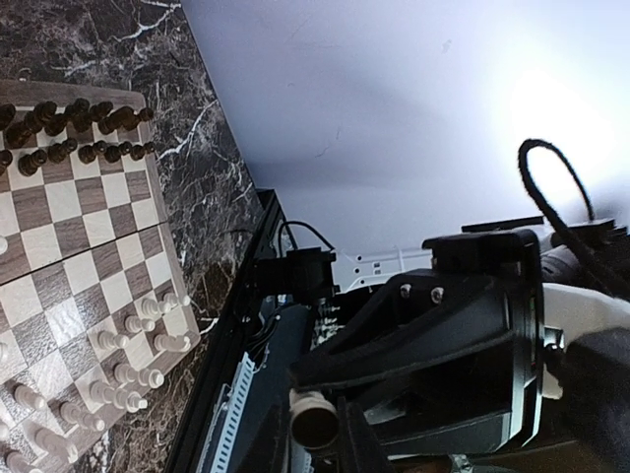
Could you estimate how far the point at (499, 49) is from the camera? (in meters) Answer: Approx. 0.455 m
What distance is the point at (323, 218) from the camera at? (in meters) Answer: Approx. 0.743 m
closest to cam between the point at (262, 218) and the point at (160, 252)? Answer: The point at (160, 252)
